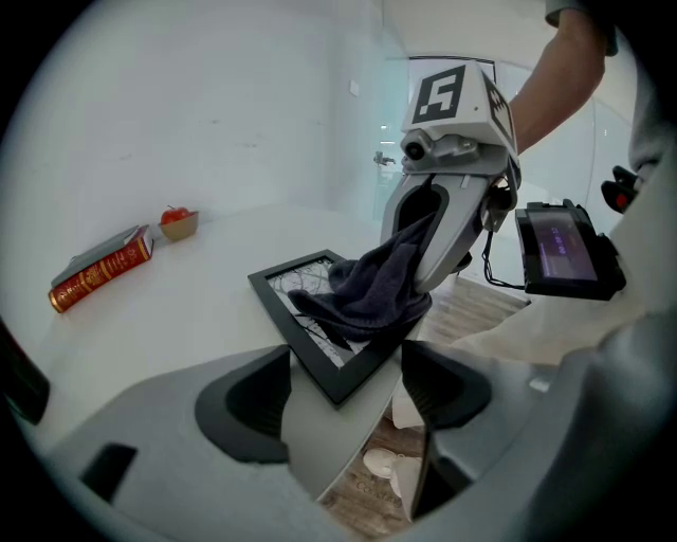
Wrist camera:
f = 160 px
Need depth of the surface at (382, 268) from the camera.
Maybe 11.6 centimeters.
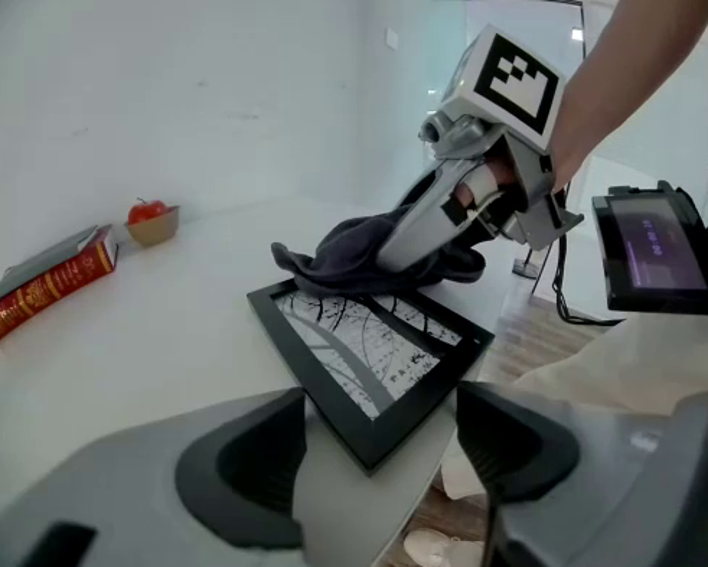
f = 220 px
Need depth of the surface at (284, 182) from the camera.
Maybe 61.7 centimeters.
